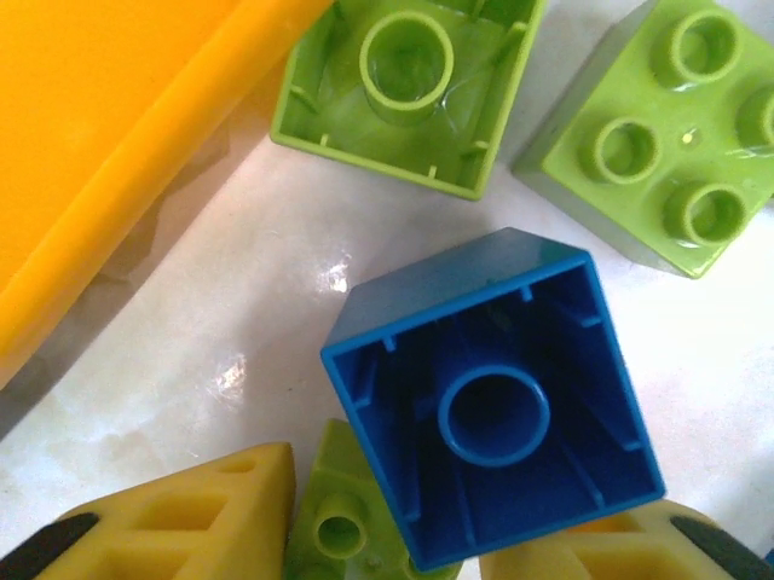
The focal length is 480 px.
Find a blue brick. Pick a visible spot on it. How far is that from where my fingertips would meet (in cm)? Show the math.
Where the fingertips would meet: pixel (383, 467), depth ≈ 9.4 cm
Blue brick: pixel (474, 361), depth ≈ 5.6 cm
Ahead = object depth − fingertip depth = 5.6 − 9.4 = -3.8 cm
Right of the fingertips ≈ 1.0 cm
Down from the fingertips ≈ -2.6 cm
Straight-line distance = √(ahead² + right² + down²) = √((-3.8)² + 1.0² + (-2.6)²) = 4.7 cm
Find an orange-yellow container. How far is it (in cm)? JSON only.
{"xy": [173, 57], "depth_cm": 5.5}
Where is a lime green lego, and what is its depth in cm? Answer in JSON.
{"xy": [402, 87], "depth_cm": 8.4}
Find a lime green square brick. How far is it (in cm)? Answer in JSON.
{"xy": [345, 537], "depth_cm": 7.9}
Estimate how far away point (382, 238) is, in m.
0.093
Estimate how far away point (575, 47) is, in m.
0.085
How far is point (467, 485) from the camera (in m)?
0.065
